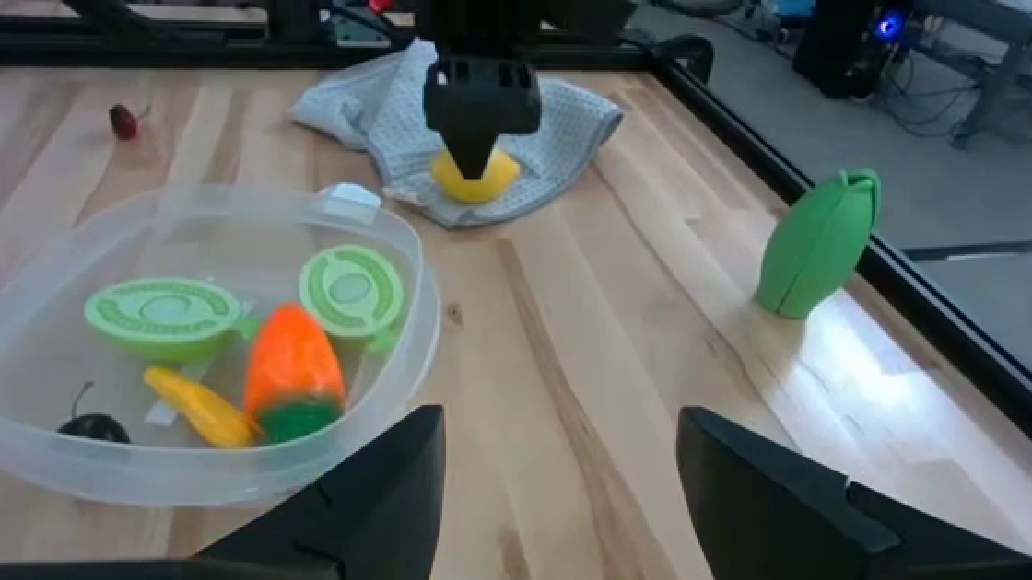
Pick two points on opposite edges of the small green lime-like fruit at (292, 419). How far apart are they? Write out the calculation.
Physical size ~ 2.8 cm
Edge pixels: (264, 429), (337, 404)
Apparent size = sqrt((337 - 264)**2 + (429 - 404)**2) = 77 px
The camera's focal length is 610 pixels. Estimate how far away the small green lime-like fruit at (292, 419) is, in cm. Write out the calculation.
Distance = focal length * physical size / apparent size = 610 * 2.8 / 77 = 22.2 cm
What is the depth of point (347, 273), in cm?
30.8
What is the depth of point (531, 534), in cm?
24.7
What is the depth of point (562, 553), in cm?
24.2
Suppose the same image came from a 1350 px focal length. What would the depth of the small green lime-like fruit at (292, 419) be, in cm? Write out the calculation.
Distance = focal length * physical size / apparent size = 1350 * 2.8 / 77 = 49.1 cm
